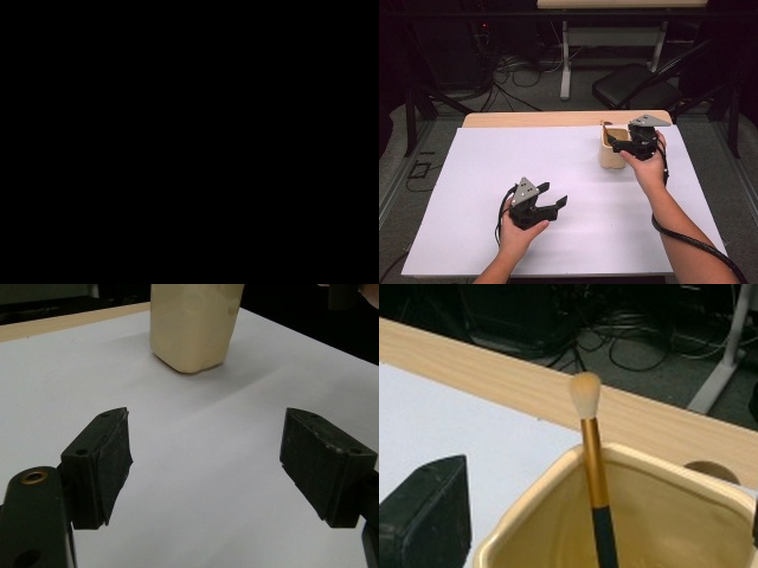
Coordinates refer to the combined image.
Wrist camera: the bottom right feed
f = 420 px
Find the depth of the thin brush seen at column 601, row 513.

156 mm

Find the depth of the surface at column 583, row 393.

157 mm

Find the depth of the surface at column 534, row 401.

418 mm

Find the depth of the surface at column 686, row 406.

1438 mm

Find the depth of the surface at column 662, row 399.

1483 mm

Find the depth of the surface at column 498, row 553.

132 mm

